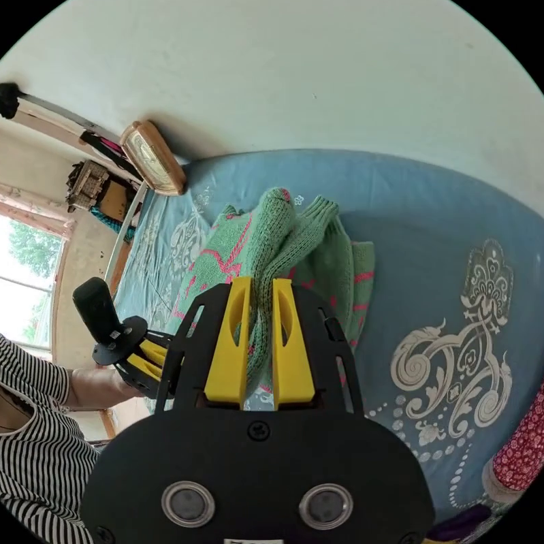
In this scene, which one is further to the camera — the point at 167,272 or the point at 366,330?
the point at 167,272

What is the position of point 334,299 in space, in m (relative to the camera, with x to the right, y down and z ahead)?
(0.085, 0.037, 0.249)

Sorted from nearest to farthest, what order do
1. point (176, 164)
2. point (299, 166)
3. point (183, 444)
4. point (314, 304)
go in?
point (183, 444) < point (314, 304) < point (299, 166) < point (176, 164)

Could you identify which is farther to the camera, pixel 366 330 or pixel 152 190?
pixel 152 190

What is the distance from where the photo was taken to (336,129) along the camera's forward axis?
0.303 meters

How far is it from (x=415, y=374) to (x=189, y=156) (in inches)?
36.63

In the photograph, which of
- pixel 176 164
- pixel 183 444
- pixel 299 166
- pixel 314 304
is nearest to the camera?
pixel 183 444

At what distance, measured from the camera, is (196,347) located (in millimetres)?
70

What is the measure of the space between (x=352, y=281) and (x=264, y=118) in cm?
38.9

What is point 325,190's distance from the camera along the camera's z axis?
333mm

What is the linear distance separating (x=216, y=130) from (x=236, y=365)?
597mm

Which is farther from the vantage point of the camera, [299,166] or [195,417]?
[299,166]

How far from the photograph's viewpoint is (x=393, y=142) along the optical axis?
0.853 feet

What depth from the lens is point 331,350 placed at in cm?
7.4

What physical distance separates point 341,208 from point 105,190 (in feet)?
7.392

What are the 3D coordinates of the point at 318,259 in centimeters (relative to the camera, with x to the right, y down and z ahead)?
(6.7, -1.8, 27.0)

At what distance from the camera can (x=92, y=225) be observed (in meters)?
1.788

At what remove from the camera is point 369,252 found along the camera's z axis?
24.5cm

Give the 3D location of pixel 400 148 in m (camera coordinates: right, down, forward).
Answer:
(0.237, -0.226, 0.262)

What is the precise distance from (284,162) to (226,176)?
20.1cm

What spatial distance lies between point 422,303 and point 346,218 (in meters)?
0.178

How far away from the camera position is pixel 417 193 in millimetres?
245

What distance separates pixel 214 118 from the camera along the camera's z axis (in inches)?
15.55
